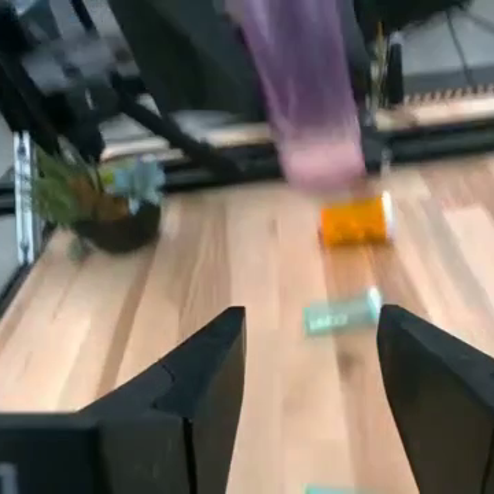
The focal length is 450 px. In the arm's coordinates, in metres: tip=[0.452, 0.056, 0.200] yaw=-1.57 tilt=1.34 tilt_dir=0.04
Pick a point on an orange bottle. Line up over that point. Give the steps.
Orange bottle: at (356, 218)
Spot straight below the gripper: below the image
Error right in the image ≈ 0.047 m
Error up in the image ≈ 0.298 m
Image right, in the arm's axes = (cos(yaw), sin(yaw)) = (cos(-1.57), sin(-1.57)) = (0.001, -1.000)
Image up, in the arm's axes = (-sin(yaw), cos(yaw)) = (1.000, 0.001)
Move = error right * image right + error up * image up = 0.047 * (0.001, -1.000) + 0.298 * (1.000, 0.001) = (0.298, -0.047) m
Goal = tip + move = (0.452, 0.056) + (0.298, -0.047) = (0.750, 0.009) m
Length of the move = sqrt(0.298^2 + (-0.047)^2) = 0.302 m
Lined up before moving (within 0.02 m)? 0.302 >= 0.02, so no
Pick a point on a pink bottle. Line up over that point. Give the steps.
Pink bottle: at (291, 29)
Spot straight below the gripper: below the image
Error right in the image ≈ 0.004 m
Error up in the image ≈ 0.020 m
Image right, in the arm's axes = (cos(yaw), sin(yaw)) = (cos(-1.57), sin(-1.57)) = (0.001, -1.000)
Image up, in the arm's axes = (-sin(yaw), cos(yaw)) = (1.000, 0.001)
Move = error right * image right + error up * image up = 0.004 * (0.001, -1.000) + 0.020 * (1.000, 0.001) = (0.020, -0.004) m
Goal = tip + move = (0.452, 0.056) + (0.020, -0.004) = (0.472, 0.052) m
Length of the move = sqrt(0.020^2 + (-0.004)^2) = 0.02040 m
Lined up before moving (within 0.02 m)? 0.02040 >= 0.02, so no
